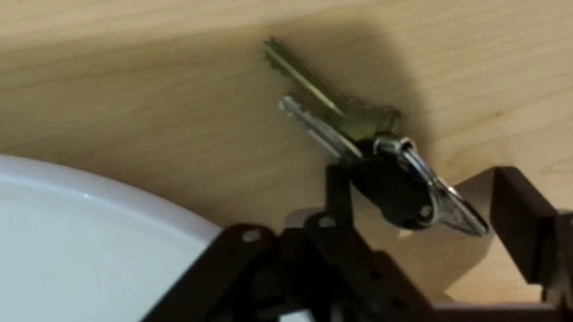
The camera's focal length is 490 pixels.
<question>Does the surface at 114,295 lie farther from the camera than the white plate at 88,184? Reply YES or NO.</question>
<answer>YES.</answer>
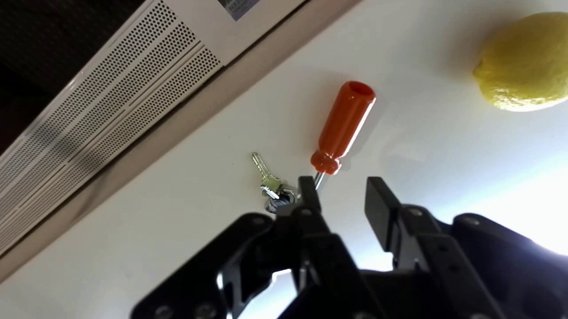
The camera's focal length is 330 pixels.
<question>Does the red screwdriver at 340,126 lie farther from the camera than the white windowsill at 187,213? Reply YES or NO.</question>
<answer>NO.</answer>
